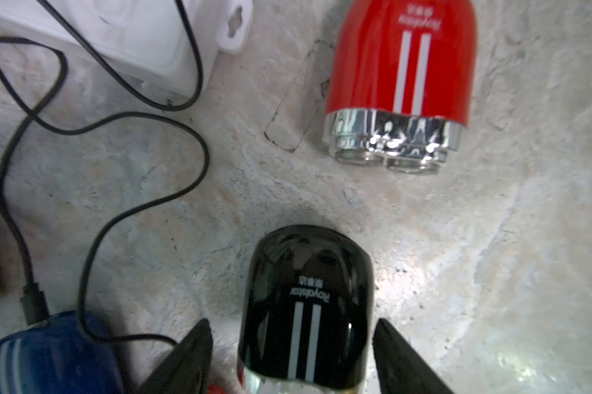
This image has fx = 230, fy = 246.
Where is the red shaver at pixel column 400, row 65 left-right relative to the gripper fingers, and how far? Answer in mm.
Right by 40 millimeters.
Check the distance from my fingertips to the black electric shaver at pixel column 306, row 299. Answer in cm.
2.0 centimeters.
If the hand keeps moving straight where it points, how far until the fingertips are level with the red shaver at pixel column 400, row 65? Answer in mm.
35 millimeters.
